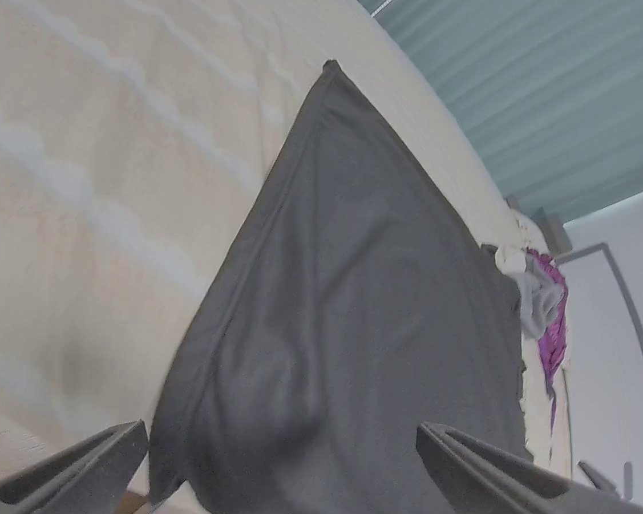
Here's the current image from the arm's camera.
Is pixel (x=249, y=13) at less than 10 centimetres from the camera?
no
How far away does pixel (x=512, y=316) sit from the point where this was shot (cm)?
about 53.4 centimetres
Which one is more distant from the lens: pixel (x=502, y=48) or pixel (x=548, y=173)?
pixel (x=548, y=173)
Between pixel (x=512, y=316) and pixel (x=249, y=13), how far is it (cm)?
about 64.7 centimetres
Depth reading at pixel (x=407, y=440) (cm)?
about 17.8 centimetres
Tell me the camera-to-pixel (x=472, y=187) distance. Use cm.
about 75.4 centimetres
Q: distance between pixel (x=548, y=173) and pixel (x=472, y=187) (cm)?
about 131.4 centimetres
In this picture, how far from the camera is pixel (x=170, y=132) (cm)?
about 14.4 centimetres
